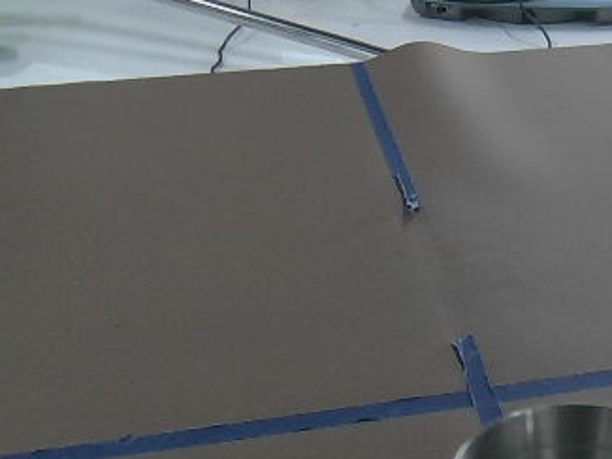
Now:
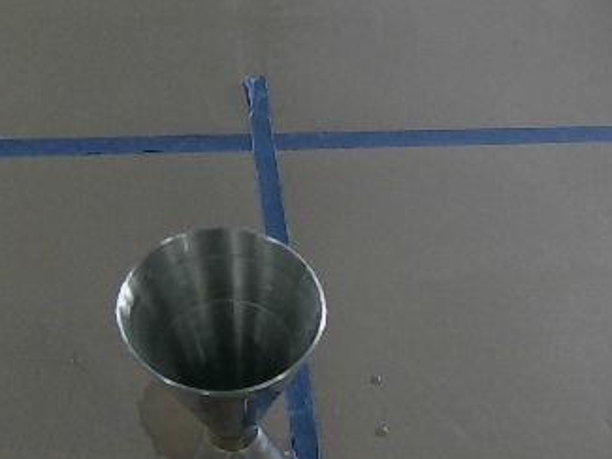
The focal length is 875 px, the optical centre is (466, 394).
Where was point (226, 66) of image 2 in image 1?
[431, 332]
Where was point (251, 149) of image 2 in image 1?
[472, 405]
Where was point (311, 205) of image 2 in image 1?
hidden
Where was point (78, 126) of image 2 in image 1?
[285, 406]
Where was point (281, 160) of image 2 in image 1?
[507, 412]
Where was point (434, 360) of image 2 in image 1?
out of view
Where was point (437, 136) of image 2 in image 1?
out of view
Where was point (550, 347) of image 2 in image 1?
out of view
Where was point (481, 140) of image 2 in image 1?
out of view
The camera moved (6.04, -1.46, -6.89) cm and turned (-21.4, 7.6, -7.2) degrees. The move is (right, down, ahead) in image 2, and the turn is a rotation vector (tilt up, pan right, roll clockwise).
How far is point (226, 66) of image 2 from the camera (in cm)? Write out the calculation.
Same point in image 1: (431, 332)
Lens distortion: small
Without the rotation = (431, 332) rotated by (21.4, -7.6, 7.2) degrees = (334, -38)
Disparity in x = 334 - 226 = 108 px
Pixels from centre = 334 - 466 = -132 px
Depth = (focal length · move right - pixels from centre · move ahead) / disparity = (875 · 6.04 - (-132) · (-6.89)) / 108 = (5285 - 909.48) / 108 = 4375.52 / 108 = 40.5 cm
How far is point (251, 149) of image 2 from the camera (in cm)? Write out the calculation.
Same point in image 1: (472, 405)
Lens distortion: small
Without the rotation = (472, 405) rotated by (21.4, -7.6, 7.2) degrees = (371, 56)
Disparity in x = 371 - 251 = 120 px
Pixels from centre = 371 - 466 = -95 px
Depth = (focal length · move right - pixels from centre · move ahead) / disparity = (875 · 6.04 - (-95) · (-6.89)) / 120 = (5285 - 654.55) / 120 = 4630.45 / 120 = 38.6 cm
